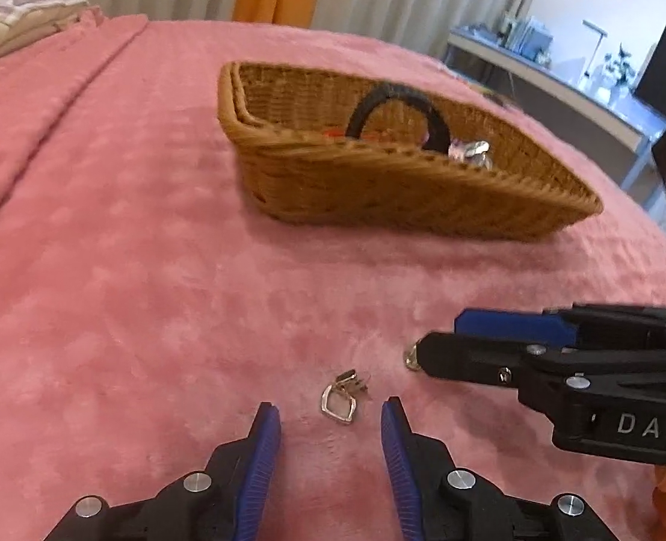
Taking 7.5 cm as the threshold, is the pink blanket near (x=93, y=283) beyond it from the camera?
yes
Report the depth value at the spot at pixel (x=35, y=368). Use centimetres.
From the lens, the spot at pixel (x=35, y=368) is about 10.4 cm away.
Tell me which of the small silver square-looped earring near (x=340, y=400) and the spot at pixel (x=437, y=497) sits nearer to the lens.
Of the spot at pixel (x=437, y=497) and the small silver square-looped earring near (x=340, y=400), the one nearer the lens is the spot at pixel (x=437, y=497).
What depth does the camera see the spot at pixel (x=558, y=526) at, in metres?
From where the picture was taken, the spot at pixel (x=558, y=526) is about 0.049 m away.
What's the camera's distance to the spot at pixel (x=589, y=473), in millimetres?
The z-distance from the camera to the spot at pixel (x=589, y=473) is 125 mm.
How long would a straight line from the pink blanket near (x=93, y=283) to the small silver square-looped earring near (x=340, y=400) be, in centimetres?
Straight-line distance, the pink blanket near (x=93, y=283) to the small silver square-looped earring near (x=340, y=400): 12.0 cm.
